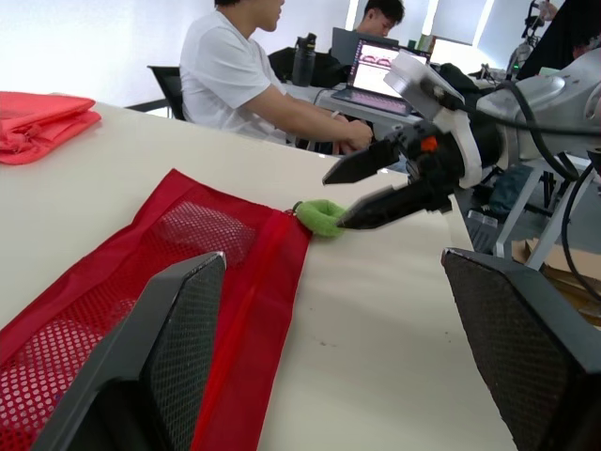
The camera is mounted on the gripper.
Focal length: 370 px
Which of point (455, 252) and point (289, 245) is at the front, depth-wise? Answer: point (455, 252)
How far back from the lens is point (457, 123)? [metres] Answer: 0.271 m
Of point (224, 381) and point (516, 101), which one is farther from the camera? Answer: point (516, 101)
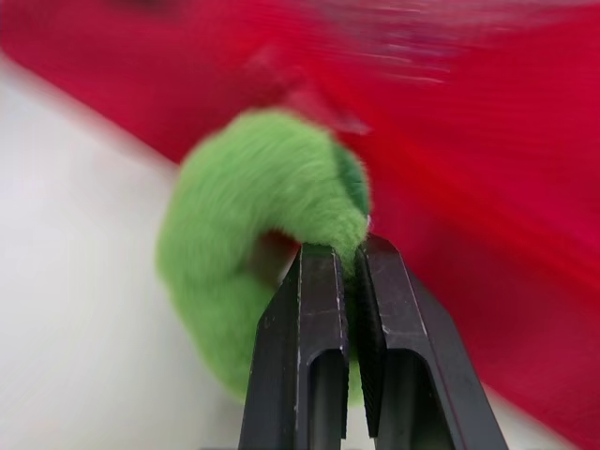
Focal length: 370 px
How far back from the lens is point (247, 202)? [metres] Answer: 0.088 m
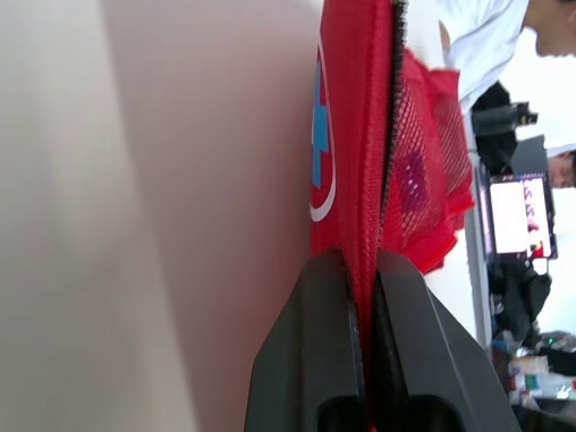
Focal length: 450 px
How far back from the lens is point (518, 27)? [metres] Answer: 0.933 m
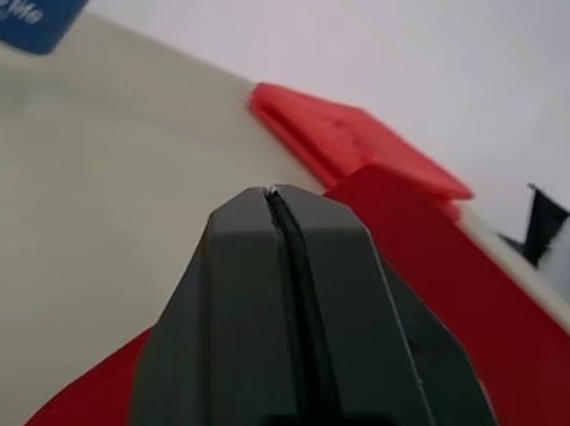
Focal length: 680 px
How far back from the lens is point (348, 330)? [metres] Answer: 0.065 m
